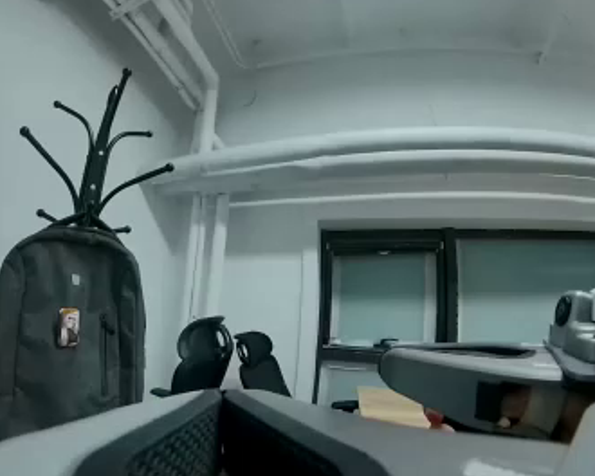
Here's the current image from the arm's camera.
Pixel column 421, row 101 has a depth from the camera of 185.8 cm.
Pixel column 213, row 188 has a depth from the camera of 175.6 cm.
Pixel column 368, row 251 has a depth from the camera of 206.4 cm.
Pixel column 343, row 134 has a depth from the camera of 140.6 cm.
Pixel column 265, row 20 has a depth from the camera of 185.8 cm.
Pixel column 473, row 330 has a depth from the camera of 181.5 cm.
